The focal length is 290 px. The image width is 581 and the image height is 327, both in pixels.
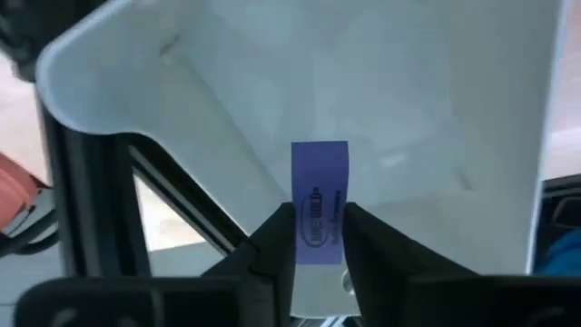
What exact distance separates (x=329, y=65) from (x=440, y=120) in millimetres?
78

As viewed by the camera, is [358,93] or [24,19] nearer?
[24,19]

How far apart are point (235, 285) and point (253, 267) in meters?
0.027

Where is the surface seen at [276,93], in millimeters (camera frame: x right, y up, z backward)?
(-10, 44, -179)

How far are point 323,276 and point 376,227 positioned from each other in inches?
4.81

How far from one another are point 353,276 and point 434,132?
0.430ft

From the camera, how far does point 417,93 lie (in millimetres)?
169

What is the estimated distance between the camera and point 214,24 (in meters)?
0.155

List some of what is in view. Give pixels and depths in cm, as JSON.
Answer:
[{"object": "purple eraser", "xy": [320, 182], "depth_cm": 9.8}]

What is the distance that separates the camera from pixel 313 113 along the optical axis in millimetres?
187

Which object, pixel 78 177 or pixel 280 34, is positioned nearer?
pixel 78 177

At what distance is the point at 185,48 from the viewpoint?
16.5cm

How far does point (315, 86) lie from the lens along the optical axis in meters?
0.173

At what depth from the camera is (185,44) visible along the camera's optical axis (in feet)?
0.538

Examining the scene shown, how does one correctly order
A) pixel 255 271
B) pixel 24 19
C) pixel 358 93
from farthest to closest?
pixel 358 93
pixel 24 19
pixel 255 271

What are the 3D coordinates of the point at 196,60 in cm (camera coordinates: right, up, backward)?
(-5.6, 6.2, -17.0)

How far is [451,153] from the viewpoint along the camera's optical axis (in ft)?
0.644

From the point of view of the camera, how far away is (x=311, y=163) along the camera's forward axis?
0.096 metres
